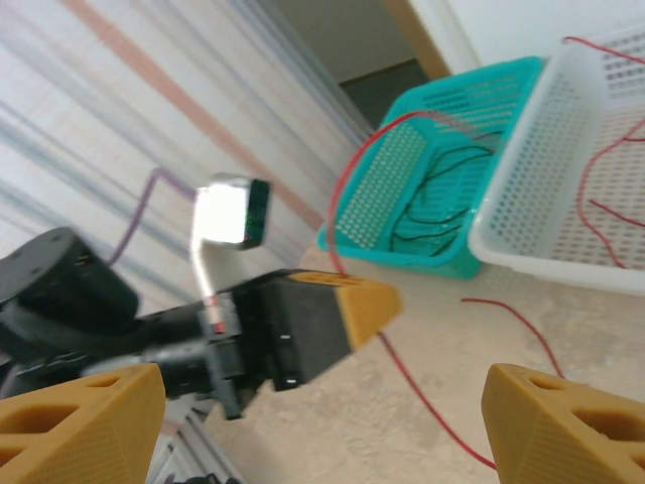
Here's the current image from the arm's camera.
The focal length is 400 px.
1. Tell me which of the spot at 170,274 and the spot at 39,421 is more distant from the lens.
Looking at the spot at 170,274 and the spot at 39,421, the one further back is the spot at 170,274.
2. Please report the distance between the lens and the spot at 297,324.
The distance between the camera and the spot at 297,324 comes out to 216 mm.
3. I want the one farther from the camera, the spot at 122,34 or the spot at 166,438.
Depth comparison of the spot at 122,34 and the spot at 166,438: the farther is the spot at 166,438.
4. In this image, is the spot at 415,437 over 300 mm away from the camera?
yes
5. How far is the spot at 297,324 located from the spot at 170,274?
A string stretched from the spot at 297,324 to the spot at 170,274 would measure 596 mm.
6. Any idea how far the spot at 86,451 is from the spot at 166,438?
The real-world distance between the spot at 86,451 and the spot at 166,438 is approximately 826 mm.
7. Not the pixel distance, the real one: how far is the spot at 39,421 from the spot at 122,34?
A string stretched from the spot at 39,421 to the spot at 122,34 would measure 754 mm.
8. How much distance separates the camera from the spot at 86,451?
The spot at 86,451 is at a depth of 67 mm.
